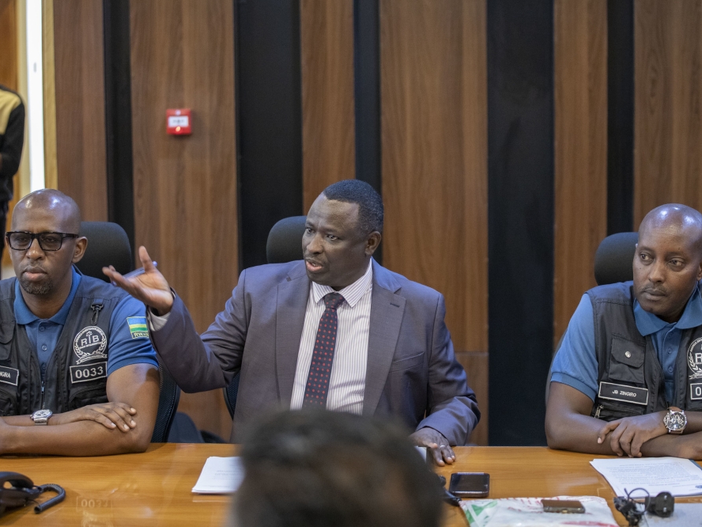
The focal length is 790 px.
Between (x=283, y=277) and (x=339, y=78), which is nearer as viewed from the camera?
(x=283, y=277)

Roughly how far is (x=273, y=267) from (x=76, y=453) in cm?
91

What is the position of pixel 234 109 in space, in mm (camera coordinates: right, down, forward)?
(-617, -813, 4162)

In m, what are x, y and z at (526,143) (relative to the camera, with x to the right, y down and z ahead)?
(0.92, -0.63, 4.13)

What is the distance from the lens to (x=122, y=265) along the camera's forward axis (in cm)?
277

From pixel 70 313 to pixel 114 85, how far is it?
7.20 ft

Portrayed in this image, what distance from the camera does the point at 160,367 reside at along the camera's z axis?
7.81 ft

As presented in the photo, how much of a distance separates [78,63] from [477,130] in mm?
2144

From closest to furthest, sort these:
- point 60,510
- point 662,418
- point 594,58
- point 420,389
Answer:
point 60,510 → point 662,418 → point 420,389 → point 594,58

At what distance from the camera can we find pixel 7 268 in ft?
23.0

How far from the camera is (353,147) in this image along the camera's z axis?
415 centimetres

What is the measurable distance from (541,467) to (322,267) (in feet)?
3.08

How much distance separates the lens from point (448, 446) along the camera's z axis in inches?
81.6

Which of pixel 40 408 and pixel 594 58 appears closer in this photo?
pixel 40 408

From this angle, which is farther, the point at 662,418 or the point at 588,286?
the point at 588,286

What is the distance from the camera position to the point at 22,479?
5.59 feet

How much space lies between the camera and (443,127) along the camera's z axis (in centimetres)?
412

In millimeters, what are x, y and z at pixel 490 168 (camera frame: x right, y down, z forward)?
(737, -503, 4154)

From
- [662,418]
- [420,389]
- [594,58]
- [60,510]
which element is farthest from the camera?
[594,58]

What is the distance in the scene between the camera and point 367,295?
2603mm

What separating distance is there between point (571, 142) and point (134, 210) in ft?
7.70

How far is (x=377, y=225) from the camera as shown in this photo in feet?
8.82

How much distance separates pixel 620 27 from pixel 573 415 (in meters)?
2.59
